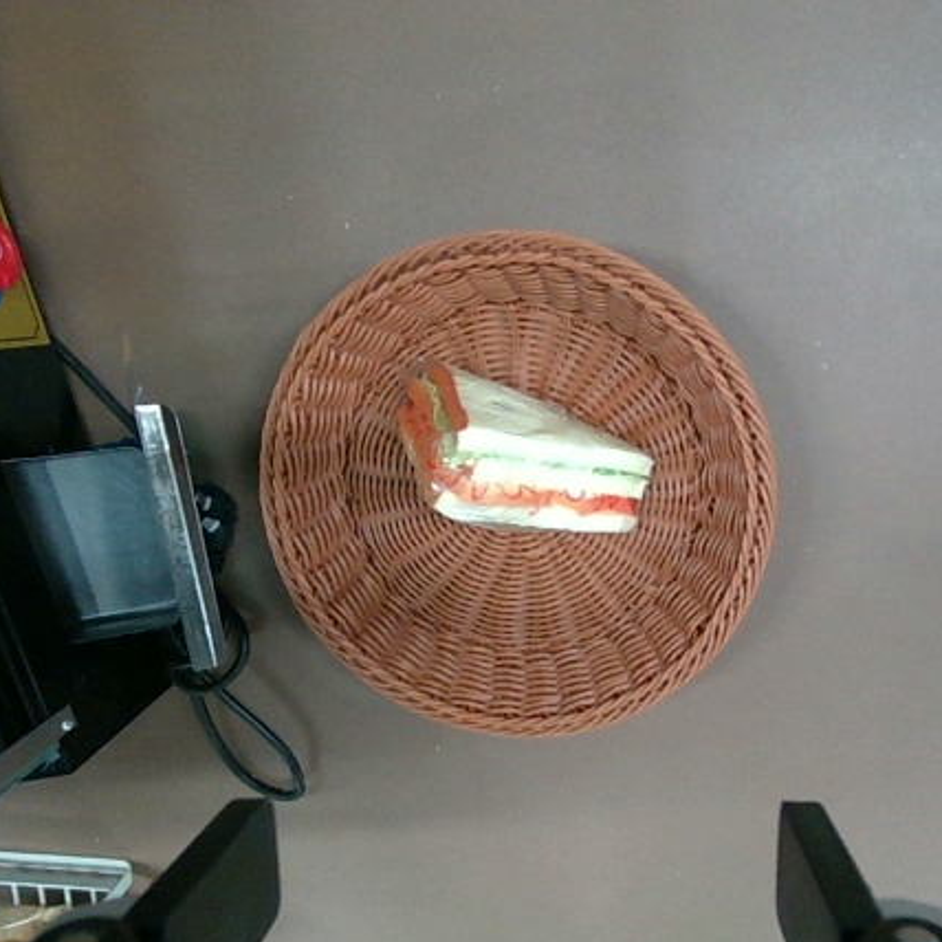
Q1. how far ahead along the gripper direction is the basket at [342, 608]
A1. Approximately 35.4 cm.

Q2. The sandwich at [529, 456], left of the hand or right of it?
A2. Left.

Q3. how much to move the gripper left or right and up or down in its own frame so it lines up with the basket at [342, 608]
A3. Left: 14.2 cm / down: 4.9 cm.

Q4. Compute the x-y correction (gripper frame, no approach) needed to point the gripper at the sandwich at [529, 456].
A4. Left: 2.0 cm / up: 4.9 cm.

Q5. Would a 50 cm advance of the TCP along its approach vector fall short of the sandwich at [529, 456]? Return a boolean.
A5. False

